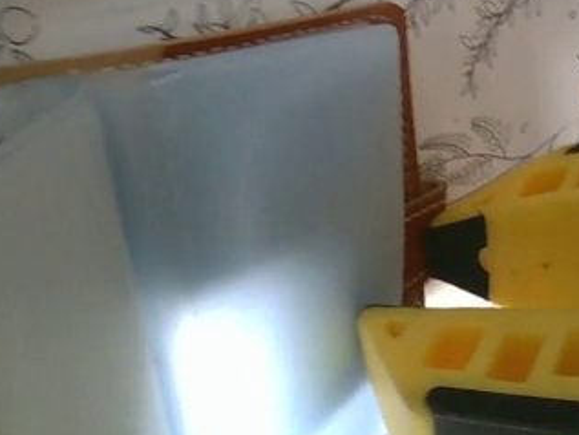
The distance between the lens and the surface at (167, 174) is 111 mm.
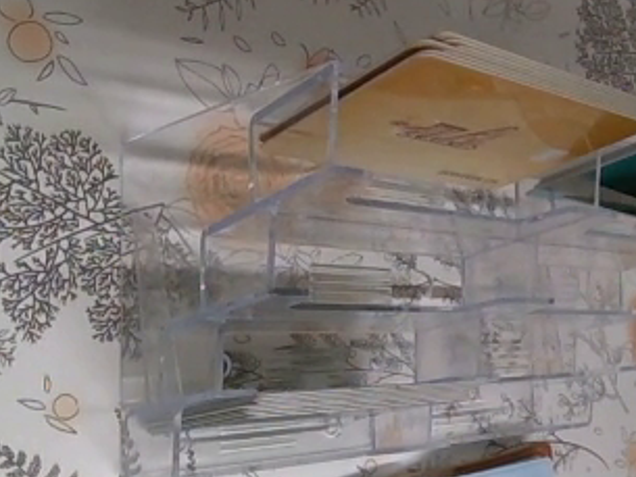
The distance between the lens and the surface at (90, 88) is 241 mm.
